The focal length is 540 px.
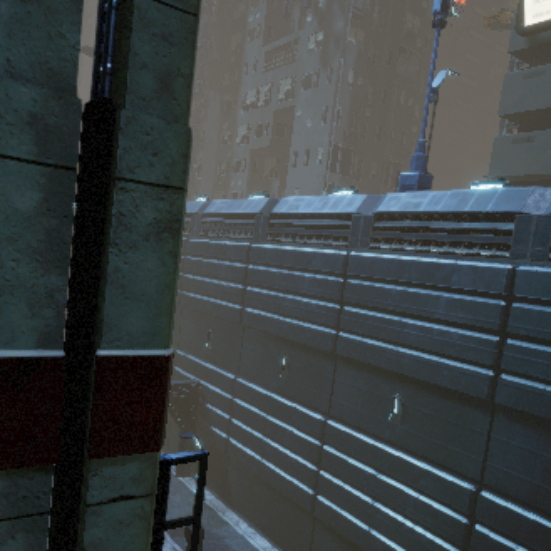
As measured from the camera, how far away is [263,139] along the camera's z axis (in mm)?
48425

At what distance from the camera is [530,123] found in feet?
92.0

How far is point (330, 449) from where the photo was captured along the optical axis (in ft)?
61.5

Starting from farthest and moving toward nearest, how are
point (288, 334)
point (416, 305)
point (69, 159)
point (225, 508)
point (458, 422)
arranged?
point (225, 508) > point (288, 334) > point (416, 305) > point (458, 422) > point (69, 159)

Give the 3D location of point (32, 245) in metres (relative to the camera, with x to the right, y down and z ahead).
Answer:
(-2.25, -0.27, 4.84)

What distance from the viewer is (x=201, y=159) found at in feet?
177

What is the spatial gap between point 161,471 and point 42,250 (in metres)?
3.00

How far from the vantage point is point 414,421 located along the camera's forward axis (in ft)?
53.5

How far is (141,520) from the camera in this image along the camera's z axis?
226 inches

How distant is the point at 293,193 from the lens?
44429 millimetres

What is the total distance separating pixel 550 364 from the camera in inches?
519

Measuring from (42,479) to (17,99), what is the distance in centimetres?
358

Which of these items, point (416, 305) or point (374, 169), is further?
point (374, 169)

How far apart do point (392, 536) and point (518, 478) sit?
465cm

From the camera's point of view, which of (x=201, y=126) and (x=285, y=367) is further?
(x=201, y=126)

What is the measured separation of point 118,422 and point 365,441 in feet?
44.1

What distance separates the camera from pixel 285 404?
820 inches

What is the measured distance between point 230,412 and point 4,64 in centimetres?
2099

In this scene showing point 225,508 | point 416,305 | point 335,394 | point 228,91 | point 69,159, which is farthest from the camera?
point 228,91

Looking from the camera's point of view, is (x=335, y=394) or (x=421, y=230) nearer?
(x=421, y=230)

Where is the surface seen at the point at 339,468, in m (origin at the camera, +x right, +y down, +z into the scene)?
(2.17, 6.72, 18.29)

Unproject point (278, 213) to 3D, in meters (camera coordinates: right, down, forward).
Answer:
(0.08, -2.55, 23.07)

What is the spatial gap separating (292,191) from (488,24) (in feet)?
62.2
